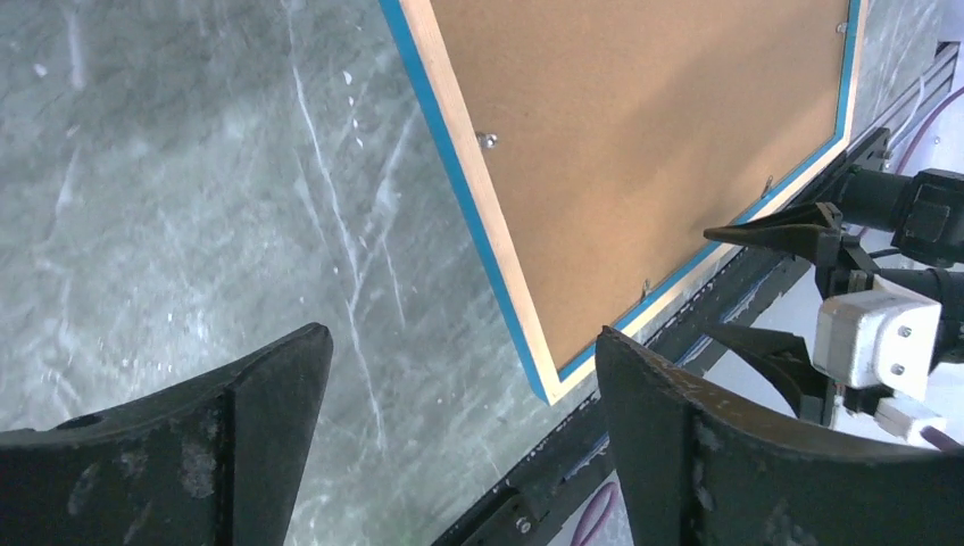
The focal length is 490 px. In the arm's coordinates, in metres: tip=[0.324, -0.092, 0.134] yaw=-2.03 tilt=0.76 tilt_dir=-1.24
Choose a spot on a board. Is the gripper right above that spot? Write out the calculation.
Board: at (664, 108)
Going straight down, the gripper lands at: (327, 231)
Gap right in the image ≈ 0.252 m
Gap up in the image ≈ 0.056 m
Image right, in the arm's axes = (cos(yaw), sin(yaw)) = (cos(-2.03), sin(-2.03)) = (-0.443, -0.896)
Image up, in the arm's axes = (-sin(yaw), cos(yaw)) = (0.896, -0.443)
Move = gap right × image right + gap up × image up = 0.252 × (-0.443, -0.896) + 0.056 × (0.896, -0.443) = (-0.061, -0.251) m
Goal = tip + move = (0.324, -0.092) + (-0.061, -0.251) = (0.263, -0.343) m
Distance to move = √((-0.061)² + (-0.251)²) = 0.258 m
Lined up (within 0.02 m)? 0.258 ≥ 0.02, so no
